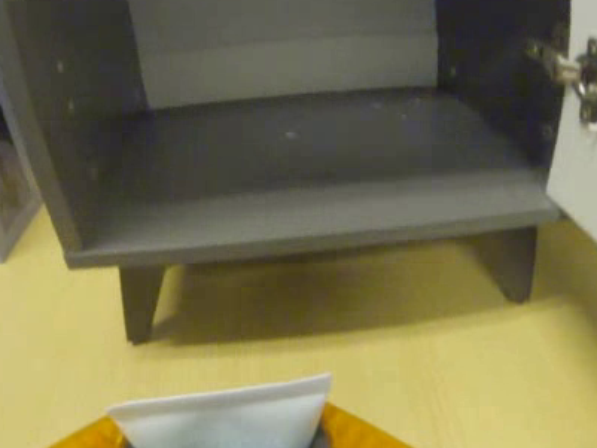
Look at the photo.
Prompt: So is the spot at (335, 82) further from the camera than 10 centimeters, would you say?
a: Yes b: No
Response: a

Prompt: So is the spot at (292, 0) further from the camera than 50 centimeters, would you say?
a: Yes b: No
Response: b

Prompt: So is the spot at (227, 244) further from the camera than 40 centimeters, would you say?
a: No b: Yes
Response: a

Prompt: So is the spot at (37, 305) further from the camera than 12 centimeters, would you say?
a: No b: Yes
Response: b

